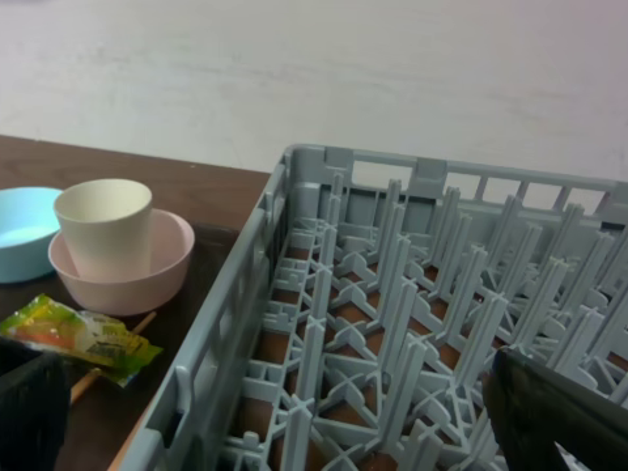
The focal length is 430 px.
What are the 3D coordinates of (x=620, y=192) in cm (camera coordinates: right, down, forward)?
(28.9, -4.0, 43.2)

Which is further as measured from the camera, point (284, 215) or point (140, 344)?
point (284, 215)

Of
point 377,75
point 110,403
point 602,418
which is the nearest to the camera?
point 602,418

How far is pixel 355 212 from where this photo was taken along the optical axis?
0.470 meters

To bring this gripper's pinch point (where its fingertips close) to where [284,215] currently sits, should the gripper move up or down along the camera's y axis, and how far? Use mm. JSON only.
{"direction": "up", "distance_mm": 54}

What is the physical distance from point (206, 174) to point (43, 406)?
0.546 meters

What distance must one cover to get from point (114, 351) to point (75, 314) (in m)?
0.060

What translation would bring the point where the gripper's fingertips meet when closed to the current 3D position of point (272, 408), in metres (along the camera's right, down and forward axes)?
(-0.017, 0.077, 0.178)

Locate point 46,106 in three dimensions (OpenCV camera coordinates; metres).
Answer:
(-0.426, -0.206, 0.631)

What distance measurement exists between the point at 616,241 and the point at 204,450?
417 millimetres

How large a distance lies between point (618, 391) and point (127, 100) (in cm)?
63.7

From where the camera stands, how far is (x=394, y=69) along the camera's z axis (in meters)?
0.537

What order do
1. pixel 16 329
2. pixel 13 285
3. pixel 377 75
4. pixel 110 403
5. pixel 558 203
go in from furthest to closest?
pixel 377 75 > pixel 558 203 > pixel 13 285 > pixel 16 329 > pixel 110 403

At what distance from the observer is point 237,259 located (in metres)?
0.254

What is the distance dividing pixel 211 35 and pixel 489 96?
36.0 centimetres

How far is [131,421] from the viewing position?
25.5 cm

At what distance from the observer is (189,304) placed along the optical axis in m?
0.354

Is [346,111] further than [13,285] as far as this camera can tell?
Yes

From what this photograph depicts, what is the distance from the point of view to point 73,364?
283 mm

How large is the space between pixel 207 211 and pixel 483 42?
380 millimetres

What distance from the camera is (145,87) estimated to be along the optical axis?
0.593 meters

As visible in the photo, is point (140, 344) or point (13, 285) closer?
point (140, 344)

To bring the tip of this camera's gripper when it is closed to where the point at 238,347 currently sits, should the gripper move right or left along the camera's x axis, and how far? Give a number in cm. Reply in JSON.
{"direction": "left", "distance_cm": 3.7}

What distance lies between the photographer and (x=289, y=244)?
439mm

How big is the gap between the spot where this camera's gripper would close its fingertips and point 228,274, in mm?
152

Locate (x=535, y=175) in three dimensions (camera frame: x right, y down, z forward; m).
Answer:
(0.211, -0.057, 0.429)

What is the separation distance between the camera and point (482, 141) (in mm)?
567
